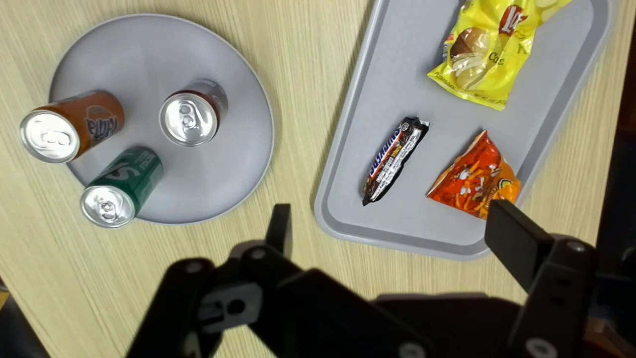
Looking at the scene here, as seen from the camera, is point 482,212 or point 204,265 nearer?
point 204,265

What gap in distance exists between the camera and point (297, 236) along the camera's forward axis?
54.4 cm

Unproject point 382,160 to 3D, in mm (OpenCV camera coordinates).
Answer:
(82, -19, 487)

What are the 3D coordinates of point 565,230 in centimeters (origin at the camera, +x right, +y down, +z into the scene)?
(39.7, 9.1, 59.0)

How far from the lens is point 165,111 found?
34.8 centimetres

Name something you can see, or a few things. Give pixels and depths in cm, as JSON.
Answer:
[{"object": "dark red can", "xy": [191, 116], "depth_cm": 35.3}, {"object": "round grey plate", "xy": [213, 194], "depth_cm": 49.8}, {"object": "yellow chip bag", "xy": [489, 54], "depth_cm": 42.8}, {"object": "grey tray", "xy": [343, 144], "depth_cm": 48.5}, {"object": "orange-red snack bag", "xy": [472, 181], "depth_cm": 49.1}, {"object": "green can", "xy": [124, 184], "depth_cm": 38.1}]

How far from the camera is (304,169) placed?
1.653 feet

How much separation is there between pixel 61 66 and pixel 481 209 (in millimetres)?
537

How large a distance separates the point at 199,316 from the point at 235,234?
0.45 meters

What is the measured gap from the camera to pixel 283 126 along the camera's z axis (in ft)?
1.56

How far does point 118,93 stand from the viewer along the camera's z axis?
435mm

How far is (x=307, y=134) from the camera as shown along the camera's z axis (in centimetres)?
48.5

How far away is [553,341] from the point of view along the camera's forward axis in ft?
0.23

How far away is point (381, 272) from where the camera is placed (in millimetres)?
585

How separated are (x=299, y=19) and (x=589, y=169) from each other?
0.48m

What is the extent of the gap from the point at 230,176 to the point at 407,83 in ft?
0.87

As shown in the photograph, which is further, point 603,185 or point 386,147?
point 603,185
